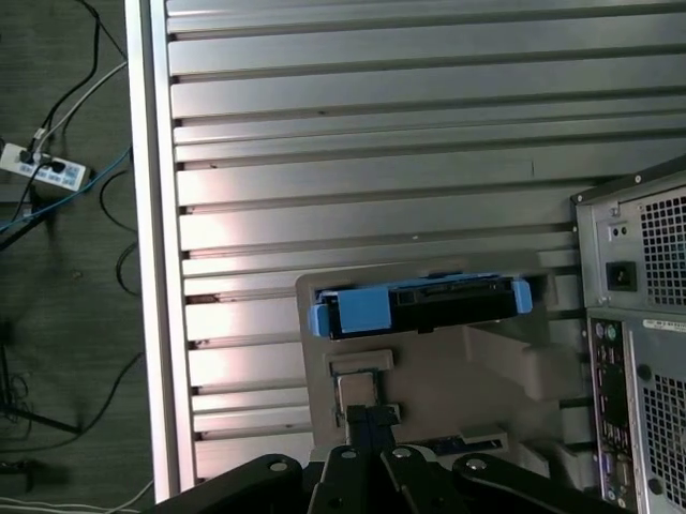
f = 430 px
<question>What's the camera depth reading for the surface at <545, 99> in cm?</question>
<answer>It's about 39.4 centimeters away.</answer>
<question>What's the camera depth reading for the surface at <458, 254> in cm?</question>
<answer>It's about 38.2 centimeters away.</answer>
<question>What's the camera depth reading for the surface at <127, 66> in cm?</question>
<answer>It's about 123.3 centimeters away.</answer>
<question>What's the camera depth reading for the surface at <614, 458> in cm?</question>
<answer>It's about 34.6 centimeters away.</answer>
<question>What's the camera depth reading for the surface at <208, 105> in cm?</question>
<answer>It's about 38.4 centimeters away.</answer>
